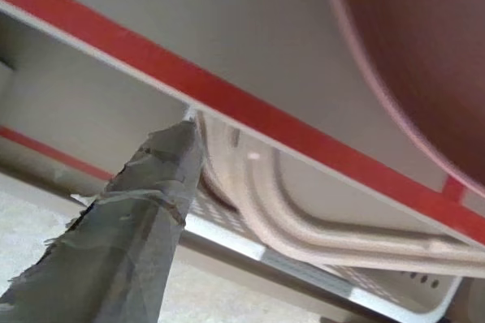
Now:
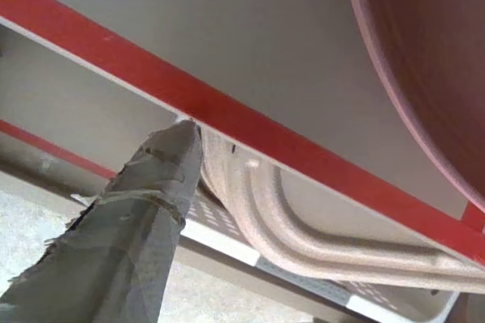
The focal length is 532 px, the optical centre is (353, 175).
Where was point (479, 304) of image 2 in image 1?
[480, 300]
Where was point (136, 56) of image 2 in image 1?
[146, 47]
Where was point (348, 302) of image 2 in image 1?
[350, 294]
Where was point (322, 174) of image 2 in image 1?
[311, 151]
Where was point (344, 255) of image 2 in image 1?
[341, 240]
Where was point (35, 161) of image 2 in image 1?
[48, 170]
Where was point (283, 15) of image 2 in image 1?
[272, 10]
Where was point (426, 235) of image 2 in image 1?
[409, 206]
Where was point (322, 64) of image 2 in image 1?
[308, 52]
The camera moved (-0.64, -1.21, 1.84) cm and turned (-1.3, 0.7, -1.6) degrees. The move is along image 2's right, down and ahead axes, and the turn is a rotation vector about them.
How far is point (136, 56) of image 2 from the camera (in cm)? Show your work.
Same point in image 1: (146, 47)
Lens distortion: small
Without the rotation = (146, 47) rotated by (1.3, -0.7, 1.6) degrees = (141, 28)
Disparity in y = 28 - 56 = -28 px
Pixels from centre = 28 - 175 = -147 px
Depth = (focal length * move down - pixels from centre * move ahead) / disparity = (532 * (-1.21) - (-147) * 1.84) / (-28) = (-643.72 - (-270.48)) / (-28) = -373.24 / (-28) = 13.3 cm
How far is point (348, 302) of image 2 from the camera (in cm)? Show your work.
Same point in image 1: (350, 294)
Lens distortion: small
Without the rotation = (350, 294) rotated by (1.3, -0.7, 1.6) degrees = (340, 281)
Disparity in y = 281 - 302 = -21 px
Pixels from centre = 281 - 175 = 106 px
Depth = (focal length * move down - pixels from centre * move ahead) / disparity = (532 * (-1.21) - 106 * 1.84) / (-21) = (-643.72 - 195.04) / (-21) = -838.76 / (-21) = 39.9 cm
